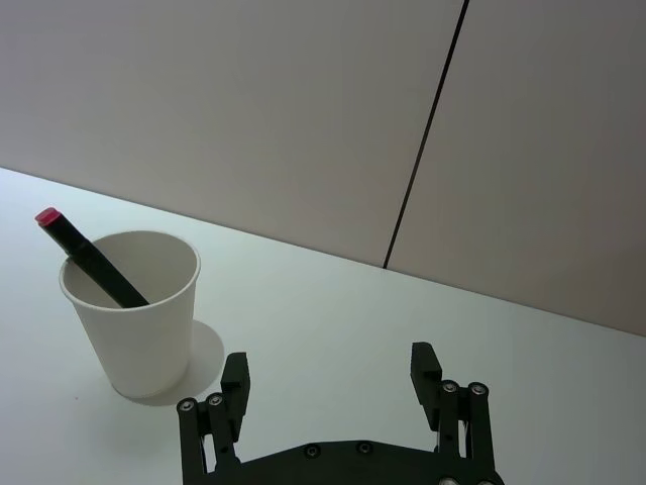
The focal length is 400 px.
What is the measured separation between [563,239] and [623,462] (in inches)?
8.28

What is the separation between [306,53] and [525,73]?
20.1 cm

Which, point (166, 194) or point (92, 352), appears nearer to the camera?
point (92, 352)

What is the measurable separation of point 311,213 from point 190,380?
0.775 feet

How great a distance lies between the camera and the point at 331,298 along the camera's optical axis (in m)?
0.449

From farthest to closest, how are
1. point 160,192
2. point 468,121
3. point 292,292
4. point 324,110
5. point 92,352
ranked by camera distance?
1. point 160,192
2. point 292,292
3. point 324,110
4. point 468,121
5. point 92,352

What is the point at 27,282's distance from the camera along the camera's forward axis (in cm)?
39.9

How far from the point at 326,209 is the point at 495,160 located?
0.192m

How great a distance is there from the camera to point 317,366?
0.374 m

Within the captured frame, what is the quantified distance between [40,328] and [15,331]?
0.020 m

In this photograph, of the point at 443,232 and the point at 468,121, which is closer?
the point at 468,121

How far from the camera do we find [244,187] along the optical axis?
49.0 cm

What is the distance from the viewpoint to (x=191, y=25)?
396 millimetres

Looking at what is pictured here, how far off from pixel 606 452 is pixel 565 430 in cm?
3.4

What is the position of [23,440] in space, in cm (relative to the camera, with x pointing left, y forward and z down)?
(21.5, 28.6, 14.3)

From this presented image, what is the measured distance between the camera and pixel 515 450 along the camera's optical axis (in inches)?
13.33

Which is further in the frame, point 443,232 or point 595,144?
point 443,232

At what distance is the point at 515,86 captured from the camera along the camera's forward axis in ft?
1.167

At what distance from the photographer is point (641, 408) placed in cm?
39.3

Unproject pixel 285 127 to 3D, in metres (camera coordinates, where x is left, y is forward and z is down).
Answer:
(0.038, 0.434, -0.126)

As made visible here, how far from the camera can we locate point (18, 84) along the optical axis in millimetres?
473

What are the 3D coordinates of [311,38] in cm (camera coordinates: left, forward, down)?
(0.9, 37.7, -19.4)

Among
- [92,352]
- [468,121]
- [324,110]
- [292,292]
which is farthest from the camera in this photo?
[292,292]
